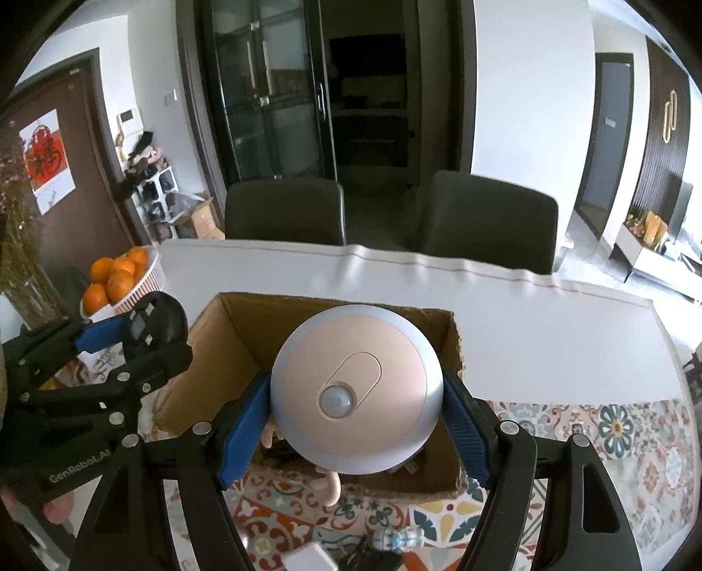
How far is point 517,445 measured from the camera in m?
0.061

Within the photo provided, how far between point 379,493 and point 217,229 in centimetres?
199.3

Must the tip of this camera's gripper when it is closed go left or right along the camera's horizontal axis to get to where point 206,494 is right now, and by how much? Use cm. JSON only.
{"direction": "left", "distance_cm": 3.8}

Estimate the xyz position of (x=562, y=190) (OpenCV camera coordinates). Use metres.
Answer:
(1.059, -0.572, 0.990)

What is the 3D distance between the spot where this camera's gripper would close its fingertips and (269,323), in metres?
0.172

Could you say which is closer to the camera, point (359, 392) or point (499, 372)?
point (359, 392)

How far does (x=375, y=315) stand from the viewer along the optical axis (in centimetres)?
10.5

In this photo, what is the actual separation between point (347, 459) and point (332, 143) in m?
1.497

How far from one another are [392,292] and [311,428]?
395 millimetres

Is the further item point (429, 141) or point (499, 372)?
point (429, 141)

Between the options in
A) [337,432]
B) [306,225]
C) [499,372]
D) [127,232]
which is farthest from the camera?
[127,232]

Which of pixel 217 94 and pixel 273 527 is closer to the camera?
pixel 273 527

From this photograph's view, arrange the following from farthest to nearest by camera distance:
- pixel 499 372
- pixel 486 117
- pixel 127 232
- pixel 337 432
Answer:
pixel 127 232 > pixel 486 117 > pixel 499 372 > pixel 337 432

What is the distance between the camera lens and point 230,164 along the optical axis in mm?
1471

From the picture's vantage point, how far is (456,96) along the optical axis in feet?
3.142

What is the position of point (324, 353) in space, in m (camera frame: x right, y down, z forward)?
(-0.011, 0.019, 0.098)

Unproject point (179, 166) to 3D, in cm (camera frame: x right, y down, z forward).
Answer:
(-121.6, -94.7, 141.5)

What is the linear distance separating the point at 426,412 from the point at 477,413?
0.065ft

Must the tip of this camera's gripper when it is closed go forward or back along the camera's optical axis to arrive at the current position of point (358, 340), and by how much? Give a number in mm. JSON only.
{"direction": "back", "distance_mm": 30}

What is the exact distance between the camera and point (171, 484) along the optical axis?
237mm

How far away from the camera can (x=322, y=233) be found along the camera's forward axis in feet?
2.020

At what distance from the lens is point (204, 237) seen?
1.636 m

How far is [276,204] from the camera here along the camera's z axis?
2.065ft

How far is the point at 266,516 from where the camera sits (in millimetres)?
223

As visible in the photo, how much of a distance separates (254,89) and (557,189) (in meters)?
1.721

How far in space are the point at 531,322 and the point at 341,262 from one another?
0.379 metres

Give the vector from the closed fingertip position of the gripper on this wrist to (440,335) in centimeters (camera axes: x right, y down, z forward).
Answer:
(7.6, -0.7, 10.5)
